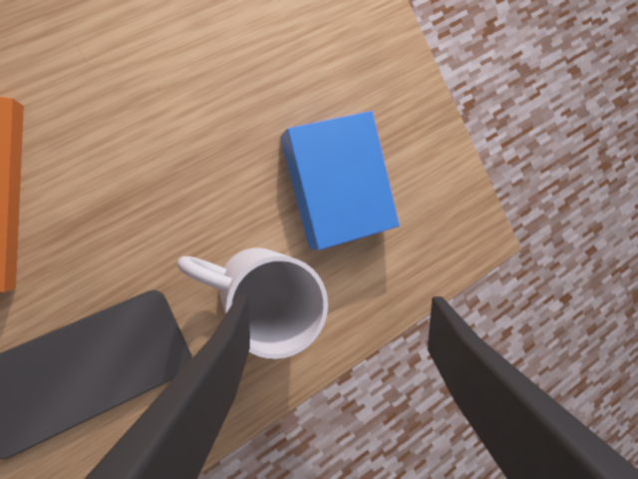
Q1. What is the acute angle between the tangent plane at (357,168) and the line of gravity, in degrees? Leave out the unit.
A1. 90

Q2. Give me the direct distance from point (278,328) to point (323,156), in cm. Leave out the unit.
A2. 15

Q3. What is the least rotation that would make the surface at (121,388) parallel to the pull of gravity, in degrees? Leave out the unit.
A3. 90

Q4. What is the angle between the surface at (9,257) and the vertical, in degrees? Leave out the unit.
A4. 2

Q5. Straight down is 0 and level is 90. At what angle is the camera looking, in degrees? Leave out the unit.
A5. 16

